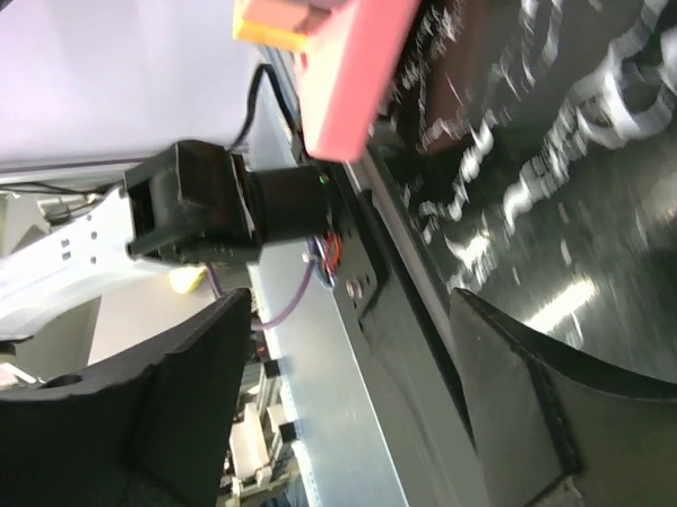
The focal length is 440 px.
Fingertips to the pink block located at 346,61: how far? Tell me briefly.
roughly 13.8cm
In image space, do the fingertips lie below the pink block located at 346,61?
yes
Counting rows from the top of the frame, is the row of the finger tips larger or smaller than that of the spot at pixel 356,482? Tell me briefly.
The row number is smaller for the finger tips.
